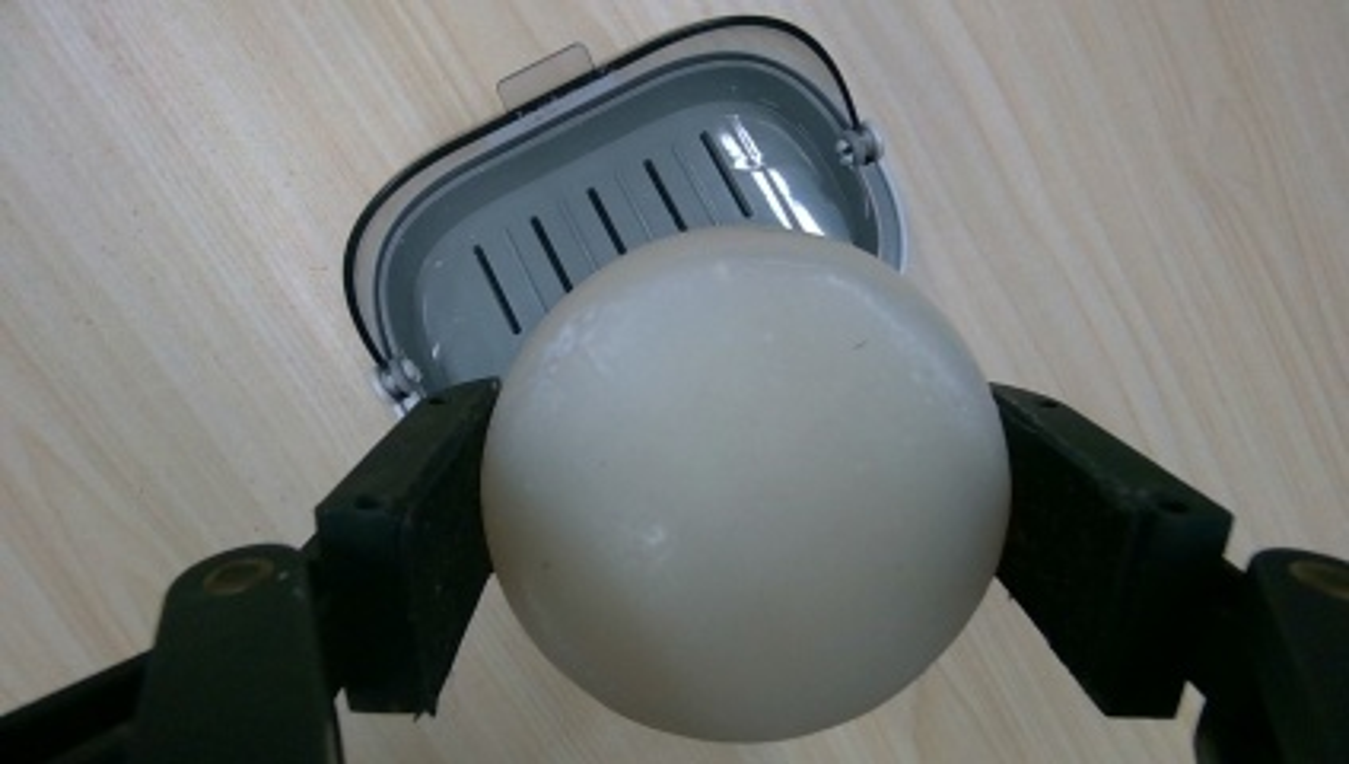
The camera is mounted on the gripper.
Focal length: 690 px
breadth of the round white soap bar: 6.1 cm
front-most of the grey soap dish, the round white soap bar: The round white soap bar
